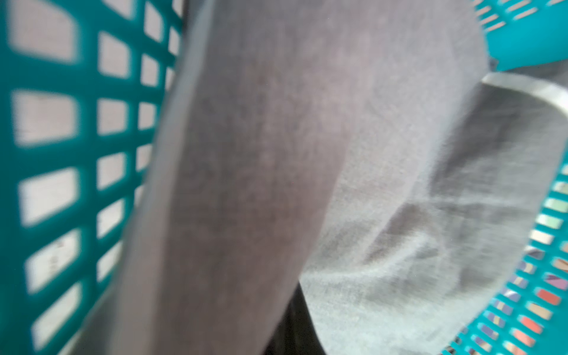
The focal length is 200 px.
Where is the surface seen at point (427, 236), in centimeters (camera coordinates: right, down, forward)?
(7.5, 3.0, 10.5)

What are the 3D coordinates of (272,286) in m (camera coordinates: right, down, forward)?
(-0.005, 0.050, 0.094)

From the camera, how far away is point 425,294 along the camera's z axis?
0.343 ft

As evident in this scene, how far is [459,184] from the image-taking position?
0.111 m

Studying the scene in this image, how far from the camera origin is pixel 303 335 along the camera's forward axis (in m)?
0.062

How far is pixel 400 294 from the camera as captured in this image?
4.12 inches

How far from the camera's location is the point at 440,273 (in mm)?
106

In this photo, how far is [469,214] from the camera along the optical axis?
0.355ft

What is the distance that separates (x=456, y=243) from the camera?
10.7 cm

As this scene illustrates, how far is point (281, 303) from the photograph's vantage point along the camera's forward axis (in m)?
0.076

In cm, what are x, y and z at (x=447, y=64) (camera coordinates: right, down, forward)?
(9.0, -5.7, 10.9)

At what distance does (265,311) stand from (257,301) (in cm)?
1.7

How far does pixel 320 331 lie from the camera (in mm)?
116

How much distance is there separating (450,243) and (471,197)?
27 millimetres
